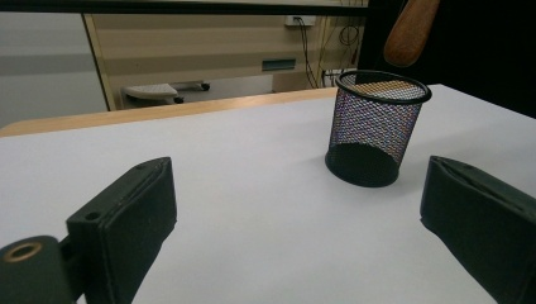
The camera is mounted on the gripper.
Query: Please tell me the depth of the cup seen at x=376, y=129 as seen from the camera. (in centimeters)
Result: 25.4
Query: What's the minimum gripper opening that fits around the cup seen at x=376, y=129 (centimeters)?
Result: 7.6
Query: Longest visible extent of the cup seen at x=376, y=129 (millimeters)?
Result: 124
